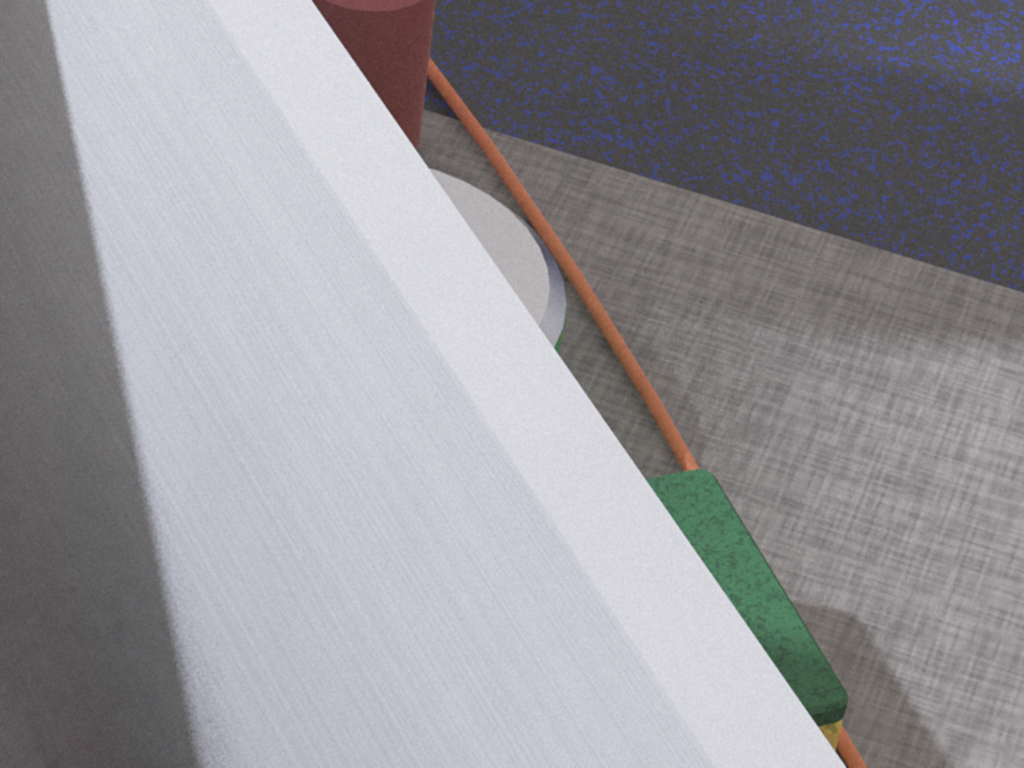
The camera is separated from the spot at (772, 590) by 25.8 in.
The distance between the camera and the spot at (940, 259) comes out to 31.1 in.
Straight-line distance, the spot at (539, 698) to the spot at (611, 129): 16.5 in.
